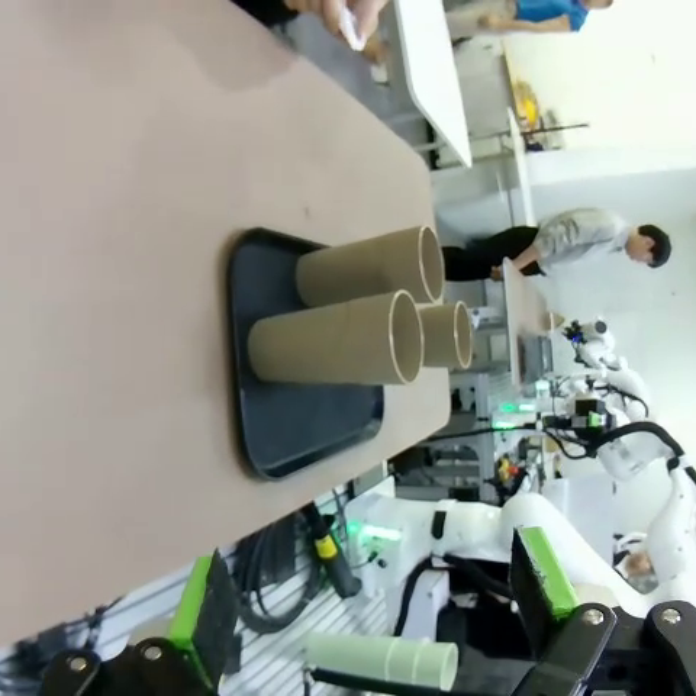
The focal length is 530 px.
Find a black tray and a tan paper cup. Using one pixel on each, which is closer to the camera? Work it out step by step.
Black tray: pixel (293, 427), depth ≈ 58.9 cm
Tan paper cup: pixel (367, 340), depth ≈ 45.0 cm
Compare the depths: 45.0 < 58.9
Answer: tan paper cup
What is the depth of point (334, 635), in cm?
83.8
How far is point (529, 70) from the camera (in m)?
4.089
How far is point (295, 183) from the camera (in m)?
0.629
